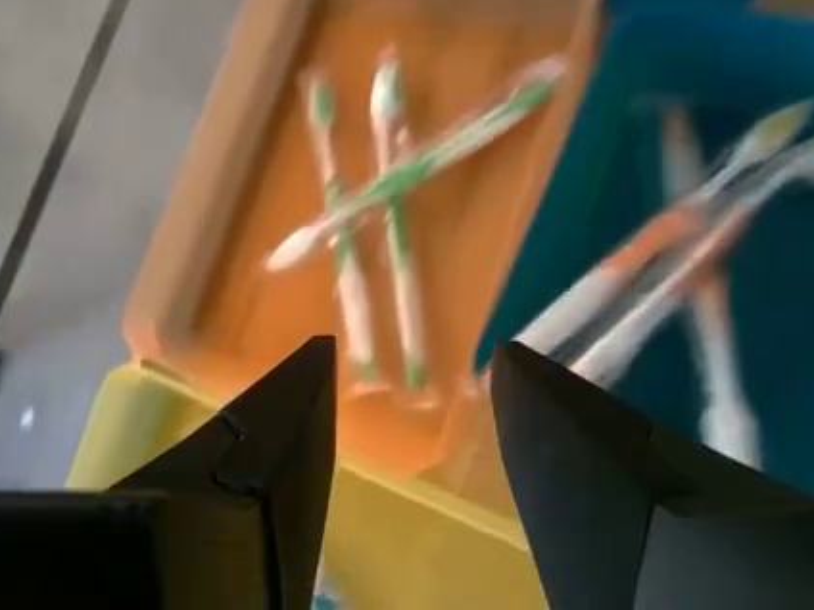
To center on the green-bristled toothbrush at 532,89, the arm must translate right.
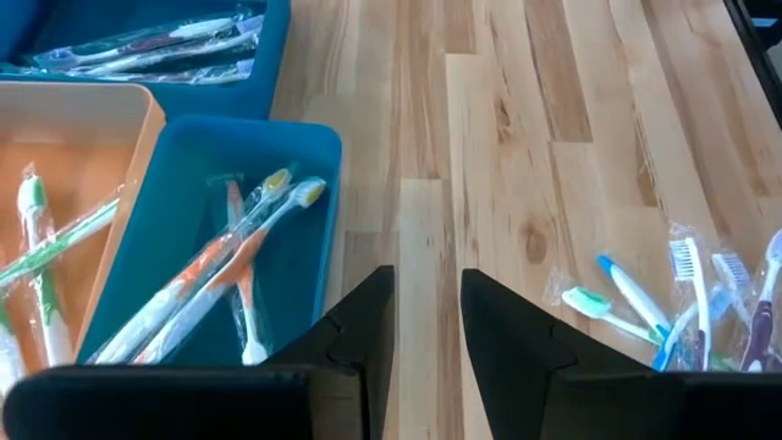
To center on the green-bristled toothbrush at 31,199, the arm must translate left.
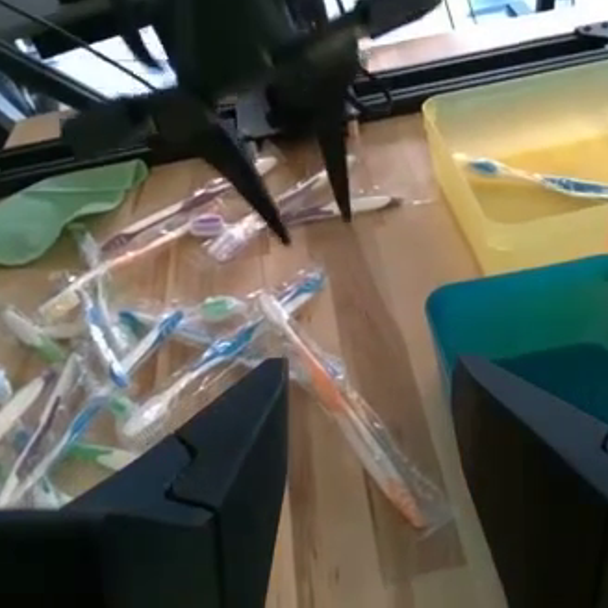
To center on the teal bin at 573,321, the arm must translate right.
